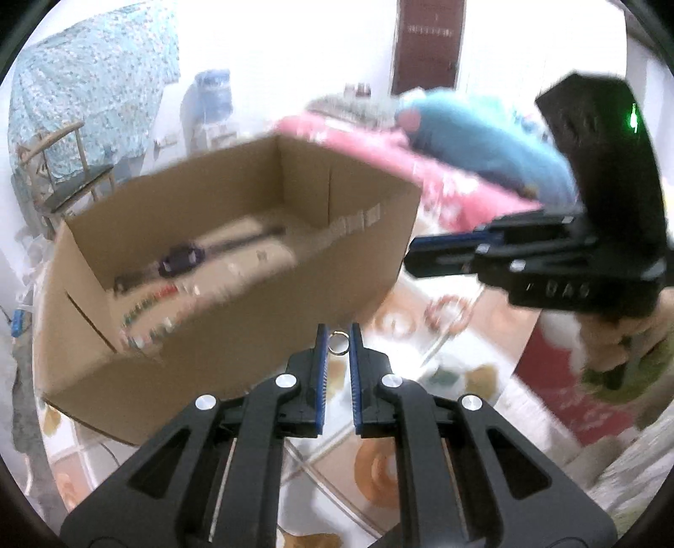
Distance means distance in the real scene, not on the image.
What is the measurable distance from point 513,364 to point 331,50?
2.549 meters

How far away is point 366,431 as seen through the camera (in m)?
0.068

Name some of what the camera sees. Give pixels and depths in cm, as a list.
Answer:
- box [236,303]: 11.4 cm

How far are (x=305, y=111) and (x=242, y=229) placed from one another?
57.4cm

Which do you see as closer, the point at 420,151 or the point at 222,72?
the point at 420,151

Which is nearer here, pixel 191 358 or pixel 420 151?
pixel 191 358

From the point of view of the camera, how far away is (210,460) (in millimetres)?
49

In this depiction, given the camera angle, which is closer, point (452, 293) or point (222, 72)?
point (452, 293)

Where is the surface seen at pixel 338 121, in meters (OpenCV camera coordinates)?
(-0.002, -0.414, 0.647)

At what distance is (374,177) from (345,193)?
0.049 meters

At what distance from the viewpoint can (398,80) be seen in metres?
2.297

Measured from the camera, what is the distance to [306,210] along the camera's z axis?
343 millimetres

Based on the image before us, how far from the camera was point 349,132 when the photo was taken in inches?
21.86

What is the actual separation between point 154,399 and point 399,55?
3.234 m

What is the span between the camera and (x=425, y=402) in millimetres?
68

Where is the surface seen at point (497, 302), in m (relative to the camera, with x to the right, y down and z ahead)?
(0.180, 0.039, 0.251)

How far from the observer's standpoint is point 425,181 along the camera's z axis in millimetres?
414

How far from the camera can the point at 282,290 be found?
0.137 m
